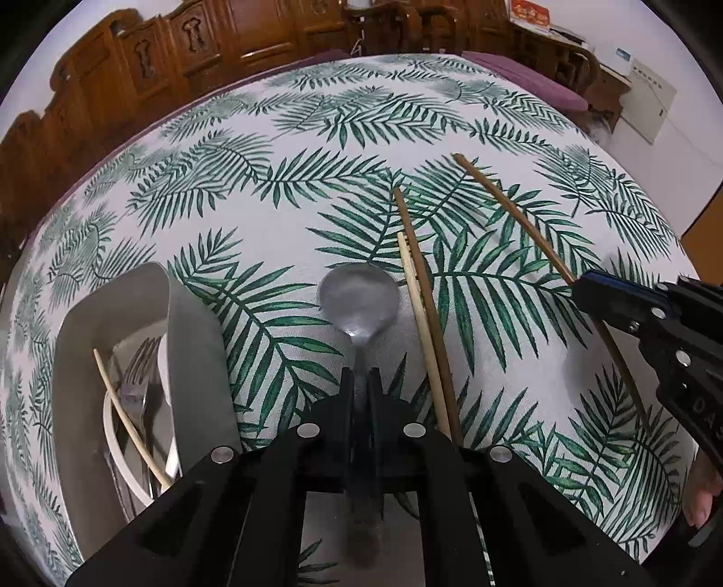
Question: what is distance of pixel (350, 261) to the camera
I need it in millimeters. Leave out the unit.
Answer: 165

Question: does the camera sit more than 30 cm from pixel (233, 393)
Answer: no

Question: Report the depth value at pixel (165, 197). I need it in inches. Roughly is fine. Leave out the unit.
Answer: 9

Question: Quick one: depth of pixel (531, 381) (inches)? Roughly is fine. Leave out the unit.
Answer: 5

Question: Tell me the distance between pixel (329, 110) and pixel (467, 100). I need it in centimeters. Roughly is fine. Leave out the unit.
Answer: 18

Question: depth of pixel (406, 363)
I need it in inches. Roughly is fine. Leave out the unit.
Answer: 5

